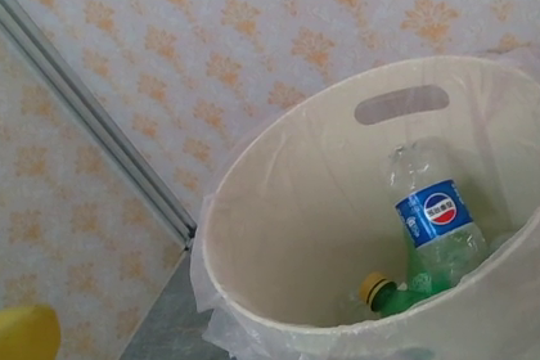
Is the blue-labelled bottle seen at column 436, row 210 more than 60 cm from the gripper's fingertips in a straight line?
No
keeping the gripper still, which horizontal direction in the frame should the green bottle seen at column 423, row 280 go to line up with it?
Left
Does a 43 cm forward stroke of the gripper leave the fingertips short of the green bottle seen at column 423, row 280?
No
To put the blue-labelled bottle seen at column 436, row 210 at the green bottle seen at column 423, row 280, which way in the frame must it move? Answer with up or down.
Down
